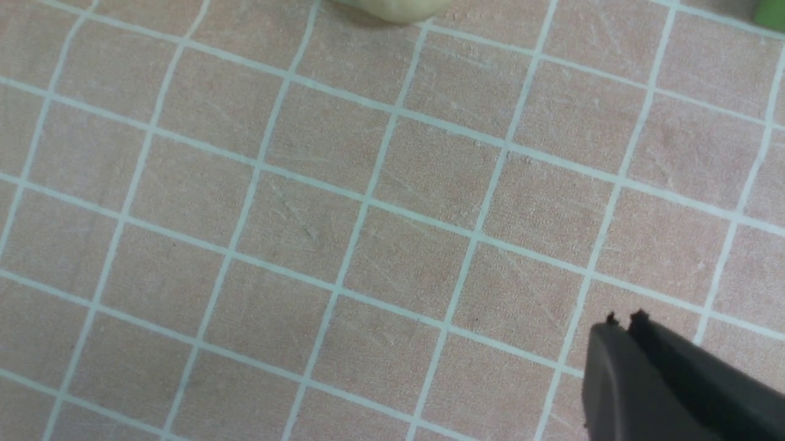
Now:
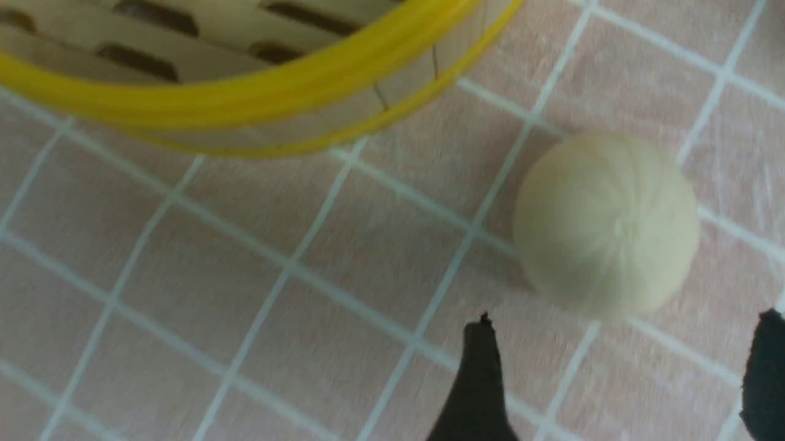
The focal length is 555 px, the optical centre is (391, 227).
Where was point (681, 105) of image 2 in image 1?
out of view
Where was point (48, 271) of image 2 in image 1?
out of view
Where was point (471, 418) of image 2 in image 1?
on the gripper
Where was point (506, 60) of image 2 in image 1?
out of view
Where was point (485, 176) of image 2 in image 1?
out of view
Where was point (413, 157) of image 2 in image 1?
out of view
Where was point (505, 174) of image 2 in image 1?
out of view
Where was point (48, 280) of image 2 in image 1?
out of view
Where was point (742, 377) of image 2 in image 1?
on the gripper
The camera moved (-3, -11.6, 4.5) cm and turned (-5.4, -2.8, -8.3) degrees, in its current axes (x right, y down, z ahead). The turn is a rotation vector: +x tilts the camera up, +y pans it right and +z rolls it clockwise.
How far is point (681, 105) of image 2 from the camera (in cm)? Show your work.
In image 1: out of view, so can't triangulate
Depth by eye ~ 18.5 cm
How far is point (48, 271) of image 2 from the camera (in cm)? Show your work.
In image 1: out of view, so can't triangulate
Depth by eye ~ 21.0 cm
